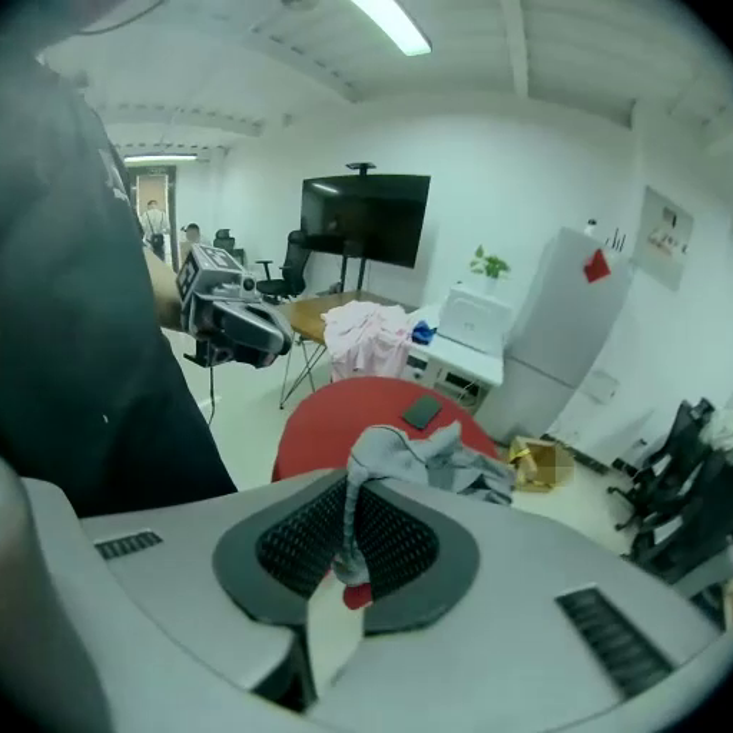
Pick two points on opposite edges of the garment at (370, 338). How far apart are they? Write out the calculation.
Real size ≈ 38.3 cm
Edge pixels: (325, 342), (410, 336)
Apparent size = √((410 - 325)² + (342 - 336)²) = 85 px
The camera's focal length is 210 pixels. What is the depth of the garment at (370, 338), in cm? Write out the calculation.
Depth = focal length · real size / apparent size = 210 · 38.3 / 85 = 94.6 cm
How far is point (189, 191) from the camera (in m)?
2.787
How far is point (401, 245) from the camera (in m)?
1.527
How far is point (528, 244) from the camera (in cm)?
128.2
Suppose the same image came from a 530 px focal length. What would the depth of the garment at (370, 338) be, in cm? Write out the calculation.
Depth = focal length · real size / apparent size = 530 · 38.3 / 85 = 238.8 cm
